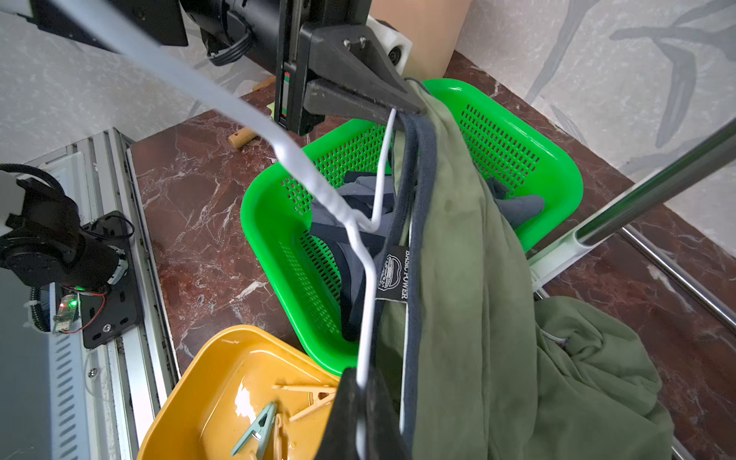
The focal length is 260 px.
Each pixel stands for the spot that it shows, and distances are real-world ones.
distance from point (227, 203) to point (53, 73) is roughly 14 in
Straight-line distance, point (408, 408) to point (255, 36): 9 in.
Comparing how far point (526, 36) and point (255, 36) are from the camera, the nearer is point (255, 36).
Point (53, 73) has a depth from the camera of 17 in.
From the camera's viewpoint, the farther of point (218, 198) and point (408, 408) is point (218, 198).
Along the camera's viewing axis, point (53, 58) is 17 in out.
